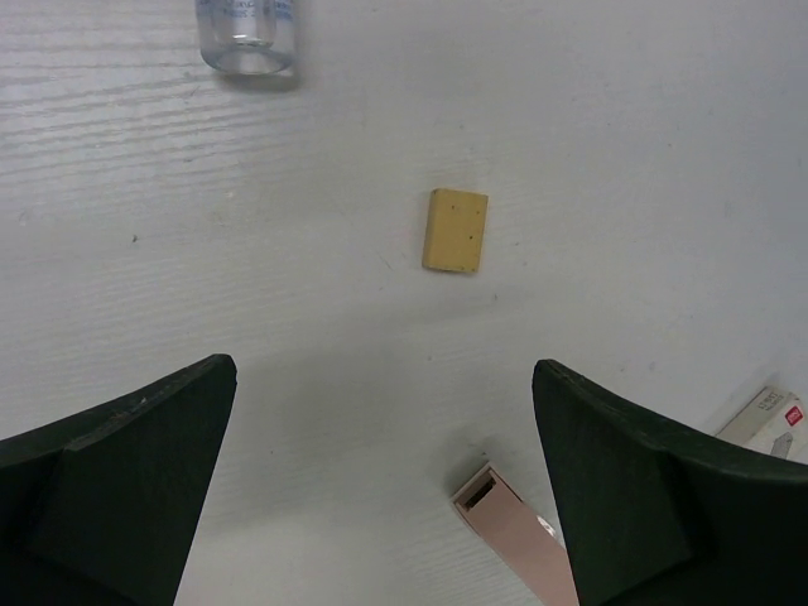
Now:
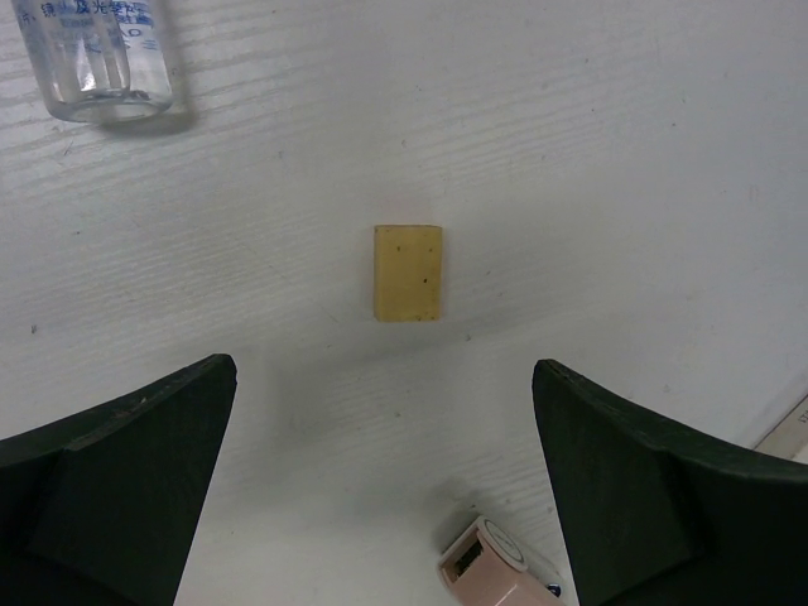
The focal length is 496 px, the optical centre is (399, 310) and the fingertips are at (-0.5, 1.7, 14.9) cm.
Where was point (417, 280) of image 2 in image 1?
[464, 236]
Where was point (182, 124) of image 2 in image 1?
[290, 85]
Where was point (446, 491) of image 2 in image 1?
[462, 437]
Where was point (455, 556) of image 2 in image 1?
[468, 493]
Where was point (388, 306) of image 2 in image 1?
[438, 254]
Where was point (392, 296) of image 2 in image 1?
[442, 246]
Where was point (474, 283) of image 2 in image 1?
[505, 249]
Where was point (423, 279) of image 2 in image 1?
[469, 236]
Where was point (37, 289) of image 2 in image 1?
[145, 204]
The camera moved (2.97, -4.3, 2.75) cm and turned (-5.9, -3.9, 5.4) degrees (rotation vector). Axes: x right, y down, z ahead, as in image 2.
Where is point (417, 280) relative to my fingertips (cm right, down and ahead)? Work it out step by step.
Match in image 1: (464, 236)
Lens distortion: small
With the camera's turn undone = (464, 236) rotated by (5.9, 3.9, -5.4) degrees = (491, 174)
Parallax in y = 174 − 280 = -106 px
Pixels from centre = 174 − 310 = -136 px
Depth = (focal length × move down − pixels from centre × move ahead) / parallax = (496 × (-4.3) − (-136) × 2.75) / (-106) = (-2132.8 − (-374)) / (-106) = -1758.8 / (-106) = 16.6 cm
Right of the camera = (x − centre x) × depth / focal length = (417 − 399) × 16.6 / 496 = 0.6 cm
Down from the camera = (y − centre y) × depth / focal length = (280 − 310) × 16.6 / 496 = -1.0 cm
From the fingertips = (right, down, depth) − fingertips = (0.6, -1.0, 16.6) − (-0.5, 1.7, 14.9) = (1.1, -2.7, 1.7) cm
Between the fingers? no
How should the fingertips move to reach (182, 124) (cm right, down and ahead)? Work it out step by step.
Match in image 1: (290, 85)
Lens distortion: small
With the camera's turn undone = (290, 85) rotated by (5.9, 3.9, -5.4) degrees = (296, 34)
Parallax in x = 296 − 182 = 114 px
Pixels from centre = 296 − 399 = -103 px
Depth = (focal length × move right − pixels from centre × move ahead) / parallax = (496 × 2.97 − (-103) × 2.75) / 114 = (1473.12 − (-283.25)) / 114 = 1756.37 / 114 = 15.4 cm
Right of the camera = (x − centre x) × depth / focal length = (182 − 399) × 15.4 / 496 = -6.7 cm
Down from the camera = (y − centre y) × depth / focal length = (124 − 310) × 15.4 / 496 = -5.8 cm
From the fingertips = (right, down, depth) − fingertips = (-6.7, -5.8, 15.4) − (-0.5, 1.7, 14.9) = (-6.2, -7.5, 0.5) cm
Between the fingers? no
